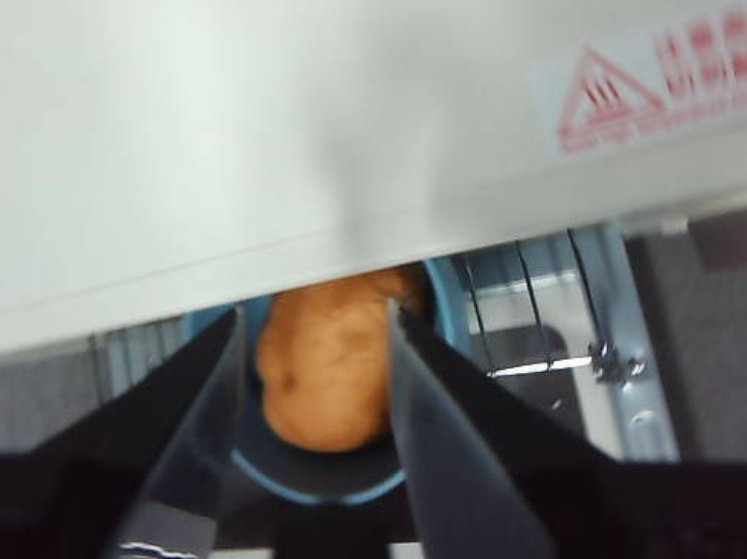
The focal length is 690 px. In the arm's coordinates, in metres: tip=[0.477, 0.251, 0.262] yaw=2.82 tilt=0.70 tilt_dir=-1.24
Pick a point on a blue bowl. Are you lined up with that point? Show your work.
Blue bowl: at (311, 480)
Where the gripper would land, going straight down: (523, 316)
Gap right in the image ~ -0.060 m
Gap up in the image ~ -0.059 m
Image right, in the arm's axes = (cos(yaw), sin(yaw)) = (cos(2.82), sin(2.82)) = (-0.949, 0.316)
Image up, in the arm's axes = (-sin(yaw), cos(yaw)) = (-0.316, -0.949)
Move = gap right * image right + gap up * image up = -0.060 * (-0.949, 0.316) + (-0.059) * (-0.316, -0.949) = (0.076, 0.037) m
New position = tip + move = (0.477, 0.251) + (0.076, 0.037) = (0.553, 0.288) m
Length of the move = sqrt(0.076**2 + 0.037**2) = 0.085 m
Lined up (within 0.02 m)? 0.085 >= 0.02, so no
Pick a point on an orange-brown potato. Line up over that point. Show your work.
Orange-brown potato: at (323, 376)
Where the gripper would land, going straight down: (523, 316)
Gap right in the image ~ -0.053 m
Gap up in the image ~ -0.022 m
Image right, in the arm's axes = (cos(yaw), sin(yaw)) = (cos(2.82), sin(2.82)) = (-0.949, 0.316)
Image up, in the arm's axes = (-sin(yaw), cos(yaw)) = (-0.316, -0.949)
Move = gap right * image right + gap up * image up = -0.053 * (-0.949, 0.316) + (-0.022) * (-0.316, -0.949) = (0.057, 0.004) m
New position = tip + move = (0.477, 0.251) + (0.057, 0.004) = (0.534, 0.255) m
Length of the move = sqrt(0.057**2 + 0.004**2) = 0.057 m
Lined up to begin with (within 0.02 m)? 0.057 >= 0.02, so no
